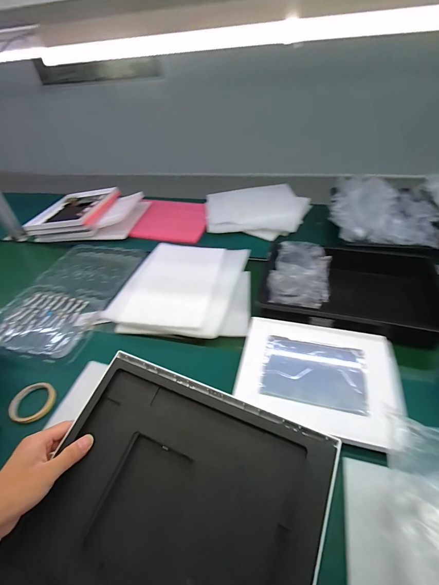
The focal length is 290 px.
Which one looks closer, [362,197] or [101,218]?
[362,197]

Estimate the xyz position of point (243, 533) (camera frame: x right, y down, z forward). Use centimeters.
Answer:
(2.4, 23.6, 28.1)

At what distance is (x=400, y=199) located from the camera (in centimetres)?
92.8

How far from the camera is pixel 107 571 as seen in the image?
27.4 cm

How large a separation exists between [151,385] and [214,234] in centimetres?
76.2

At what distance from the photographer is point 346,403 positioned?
542 millimetres

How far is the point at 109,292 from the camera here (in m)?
0.854

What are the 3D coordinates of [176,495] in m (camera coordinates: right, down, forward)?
(-0.046, 0.217, 0.306)

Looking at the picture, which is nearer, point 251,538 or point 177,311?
point 251,538

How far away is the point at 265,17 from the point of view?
0.278m

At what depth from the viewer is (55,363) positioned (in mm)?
697

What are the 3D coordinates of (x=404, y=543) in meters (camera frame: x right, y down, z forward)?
(0.238, 0.323, 0.369)

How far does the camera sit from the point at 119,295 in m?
0.819

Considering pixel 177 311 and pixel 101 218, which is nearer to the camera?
pixel 177 311

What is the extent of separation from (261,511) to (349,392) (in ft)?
1.112

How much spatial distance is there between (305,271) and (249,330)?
0.232 meters

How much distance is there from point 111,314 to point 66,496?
0.500m

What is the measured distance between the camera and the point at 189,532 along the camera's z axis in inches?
11.30

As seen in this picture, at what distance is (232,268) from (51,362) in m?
0.536

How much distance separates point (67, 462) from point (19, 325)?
2.053 feet

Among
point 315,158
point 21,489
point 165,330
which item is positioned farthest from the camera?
point 315,158

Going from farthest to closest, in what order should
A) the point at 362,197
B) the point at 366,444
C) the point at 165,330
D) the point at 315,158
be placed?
the point at 315,158 → the point at 362,197 → the point at 165,330 → the point at 366,444

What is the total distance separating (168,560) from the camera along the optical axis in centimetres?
27.5
